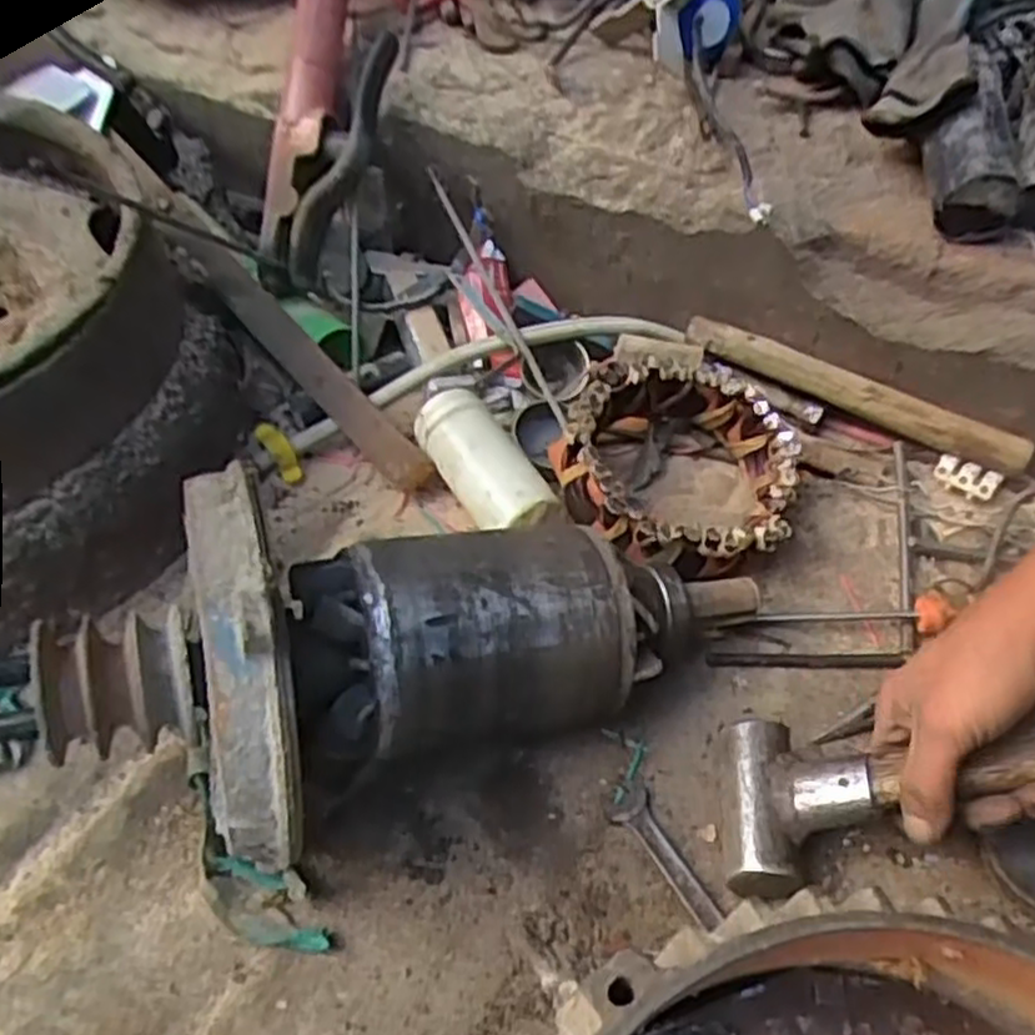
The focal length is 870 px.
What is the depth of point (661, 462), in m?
0.559
